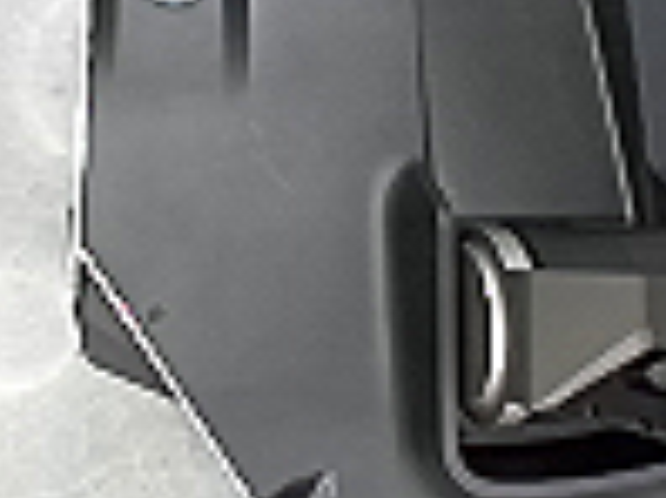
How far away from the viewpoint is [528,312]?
0.33 metres

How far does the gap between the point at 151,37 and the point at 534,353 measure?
316mm

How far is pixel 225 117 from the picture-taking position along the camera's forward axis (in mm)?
420

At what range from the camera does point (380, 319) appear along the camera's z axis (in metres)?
0.40

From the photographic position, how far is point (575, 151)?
0.50 metres

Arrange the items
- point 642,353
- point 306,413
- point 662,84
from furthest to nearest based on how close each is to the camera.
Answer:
point 662,84
point 306,413
point 642,353

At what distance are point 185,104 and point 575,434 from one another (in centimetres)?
37.1

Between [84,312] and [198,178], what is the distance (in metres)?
0.11

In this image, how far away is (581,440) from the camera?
0.45 metres

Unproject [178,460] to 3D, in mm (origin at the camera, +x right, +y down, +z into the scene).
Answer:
(-169, 236, 718)

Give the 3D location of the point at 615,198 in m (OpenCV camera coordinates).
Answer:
(0.240, -0.043, 0.493)

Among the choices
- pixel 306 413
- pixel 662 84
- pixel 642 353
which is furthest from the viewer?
pixel 662 84

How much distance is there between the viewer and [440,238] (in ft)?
1.25

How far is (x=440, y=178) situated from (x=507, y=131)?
0.08 meters

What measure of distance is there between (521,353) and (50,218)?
0.55 m

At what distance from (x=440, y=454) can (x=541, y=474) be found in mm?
74

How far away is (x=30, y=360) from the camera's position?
0.70 m

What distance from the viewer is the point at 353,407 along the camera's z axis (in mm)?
395

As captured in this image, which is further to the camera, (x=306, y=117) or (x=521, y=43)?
(x=521, y=43)

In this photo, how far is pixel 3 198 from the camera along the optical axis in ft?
2.30

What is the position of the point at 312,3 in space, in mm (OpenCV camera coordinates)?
(-14, -177, 440)

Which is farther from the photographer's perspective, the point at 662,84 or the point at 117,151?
the point at 662,84
